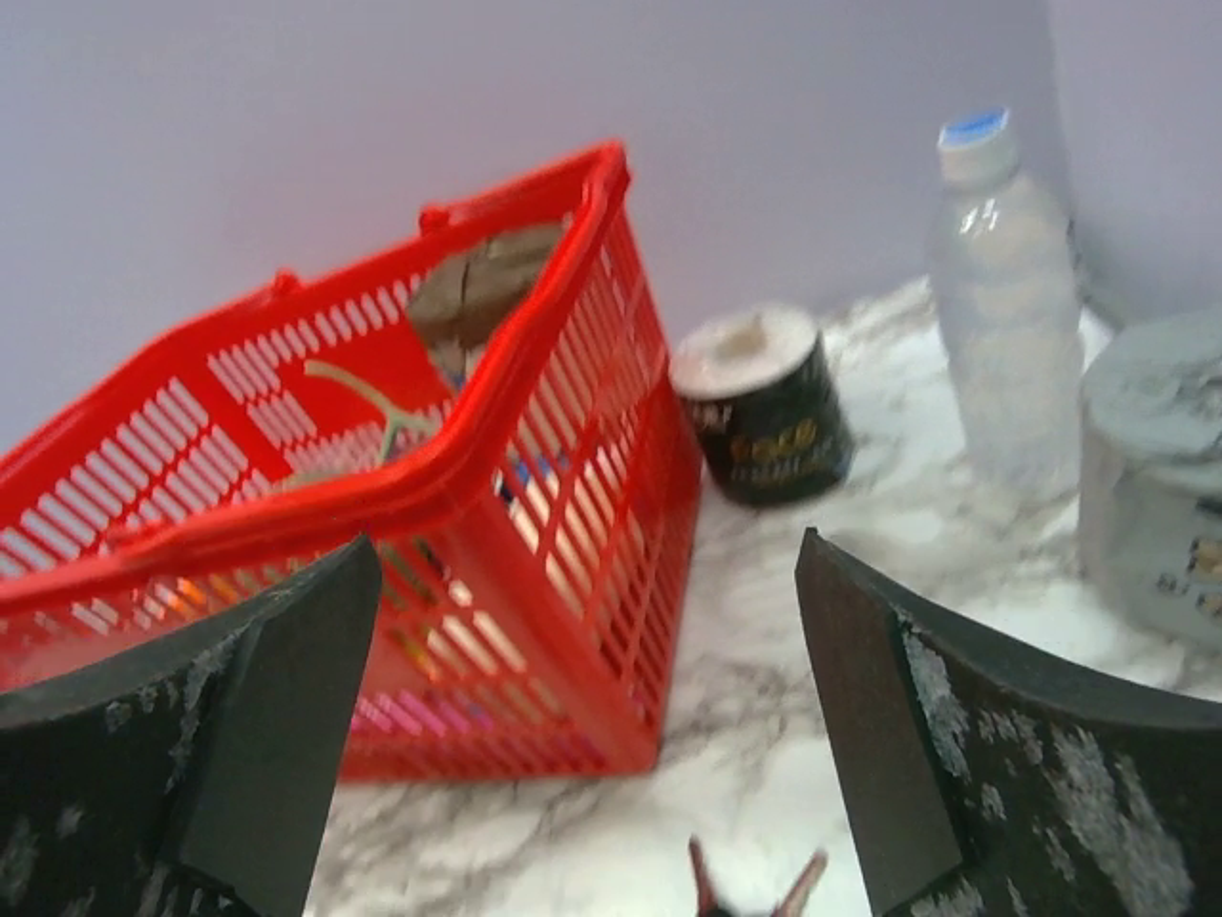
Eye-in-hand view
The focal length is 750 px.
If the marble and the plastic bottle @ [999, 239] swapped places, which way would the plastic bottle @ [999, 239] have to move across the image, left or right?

Left

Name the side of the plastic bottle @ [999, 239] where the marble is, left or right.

Left

